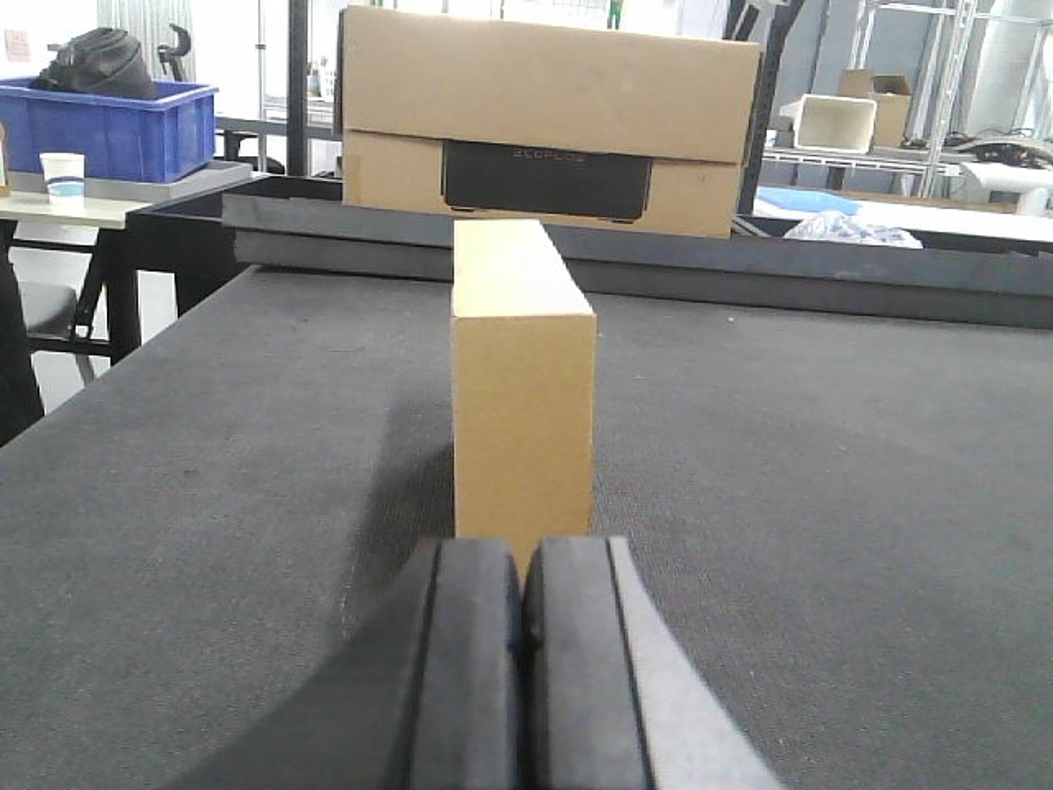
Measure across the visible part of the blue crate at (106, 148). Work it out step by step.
Actual size ≈ 14.8 cm
Edges: (106, 178), (108, 98)
Size in pixels = √((108 - 106)² + (178 - 98)²) = 80 px
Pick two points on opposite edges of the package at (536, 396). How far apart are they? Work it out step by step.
Actual size ≈ 5.5 cm
Edges: (453, 396), (593, 396)
Size in pixels = 593 - 453 = 140 px
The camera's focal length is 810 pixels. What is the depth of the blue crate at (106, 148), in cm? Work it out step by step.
Depth = focal length · actual size / size in pixels = 810 · 14.8 / 80 = 149.8 cm
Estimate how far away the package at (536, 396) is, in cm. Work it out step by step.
Depth = focal length · actual size / size in pixels = 810 · 5.5 / 140 = 31.8 cm
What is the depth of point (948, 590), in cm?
43.4
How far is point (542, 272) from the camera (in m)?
0.368
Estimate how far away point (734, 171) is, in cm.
98.2
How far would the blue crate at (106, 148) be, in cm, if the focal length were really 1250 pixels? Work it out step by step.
Depth = focal length · actual size / size in pixels = 1250 · 14.8 / 80 = 231.2 cm
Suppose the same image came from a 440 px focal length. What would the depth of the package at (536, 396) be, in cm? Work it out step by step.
Depth = focal length · actual size / size in pixels = 440 · 5.5 / 140 = 17.3 cm
